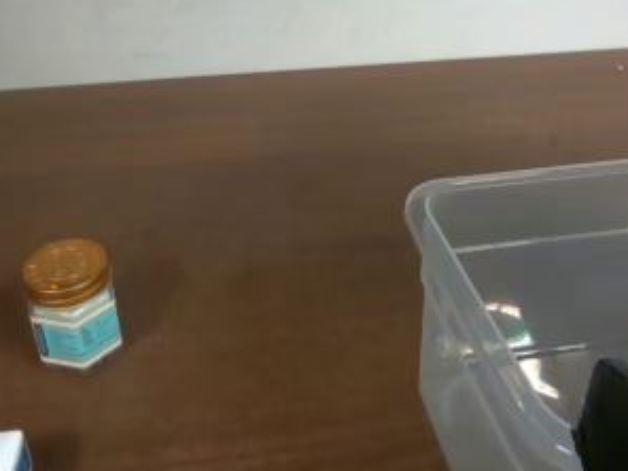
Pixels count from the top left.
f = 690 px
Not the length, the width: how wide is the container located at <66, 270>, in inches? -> Roughly 1.5 in.
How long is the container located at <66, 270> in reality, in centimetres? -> Somewhere around 6.1 cm.
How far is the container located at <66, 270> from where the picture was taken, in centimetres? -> Maybe 31.0 cm.
